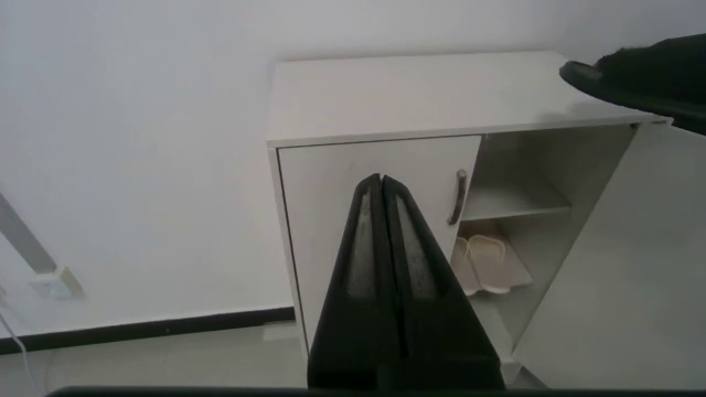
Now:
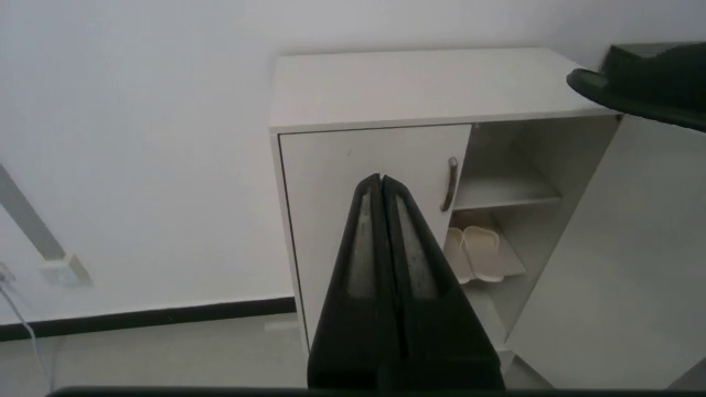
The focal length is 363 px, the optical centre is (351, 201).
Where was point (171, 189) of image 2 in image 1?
[166, 199]
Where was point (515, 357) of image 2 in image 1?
[522, 369]
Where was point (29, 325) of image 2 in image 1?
[19, 339]
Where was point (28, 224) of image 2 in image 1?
[17, 237]
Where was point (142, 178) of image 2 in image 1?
[136, 188]
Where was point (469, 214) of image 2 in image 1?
[476, 225]
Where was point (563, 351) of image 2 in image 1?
[573, 364]
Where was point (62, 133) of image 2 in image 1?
[51, 144]
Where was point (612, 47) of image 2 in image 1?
[621, 49]
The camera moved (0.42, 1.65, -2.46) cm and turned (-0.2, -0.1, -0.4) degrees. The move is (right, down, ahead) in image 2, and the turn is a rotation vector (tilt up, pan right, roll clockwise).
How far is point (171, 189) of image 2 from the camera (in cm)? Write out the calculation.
Same point in image 1: (166, 199)
Lens distortion: small
Corrected for the turn = (166, 199) rotated by (0.2, 0.1, 0.4) degrees = (167, 196)
Parallax in y = 196 − 189 = 7 px, too small to triangulate
Depth ≈ 72.7 cm
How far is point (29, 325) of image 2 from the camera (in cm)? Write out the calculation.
Same point in image 1: (19, 339)
Lens distortion: small
Corrected for the turn = (19, 339) rotated by (0.2, 0.1, 0.4) degrees = (20, 335)
Parallax in y = 335 − 325 = 10 px
Pixels from centre = 335 − 201 = 134 px
Depth = (focal length × move down − pixels from centre × move ahead) / parallax = (363 × 1.65 − 134 × (-2.46)) / 10 = (598.95 − (-329.64)) / 10 = 928.59 / 10 = 92.9 cm
